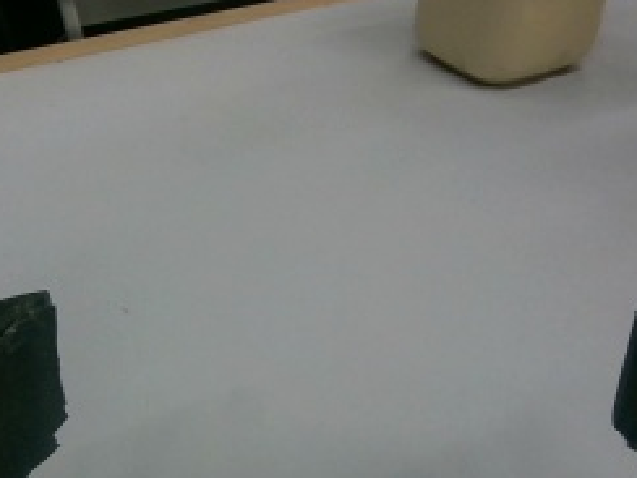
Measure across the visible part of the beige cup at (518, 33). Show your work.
Physical span ≈ 9.7 cm
Edges: (416, 33), (596, 33)
Span in the image = 596 - 416 = 180 px
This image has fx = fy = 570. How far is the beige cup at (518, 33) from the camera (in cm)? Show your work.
Depth = focal length × physical span / span in the image = 570 × 9.7 / 180 = 30.7 cm
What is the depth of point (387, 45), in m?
0.365
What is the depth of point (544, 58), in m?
0.306
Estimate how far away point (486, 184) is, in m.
0.245
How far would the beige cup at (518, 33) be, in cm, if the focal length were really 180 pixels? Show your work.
Depth = focal length × physical span / span in the image = 180 × 9.7 / 180 = 9.7 cm
